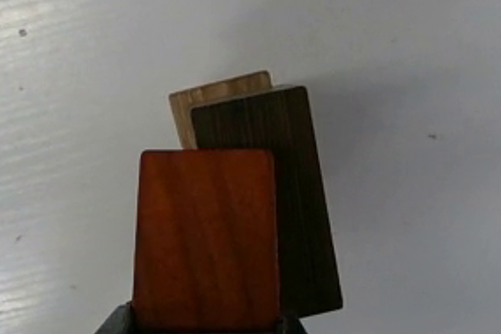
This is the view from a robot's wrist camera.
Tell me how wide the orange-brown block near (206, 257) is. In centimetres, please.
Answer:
2.8 cm
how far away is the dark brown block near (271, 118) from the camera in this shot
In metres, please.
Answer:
0.171 m
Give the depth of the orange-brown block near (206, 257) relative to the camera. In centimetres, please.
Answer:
14.2 cm
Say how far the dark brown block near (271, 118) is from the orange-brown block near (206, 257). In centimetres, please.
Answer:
4.7 cm
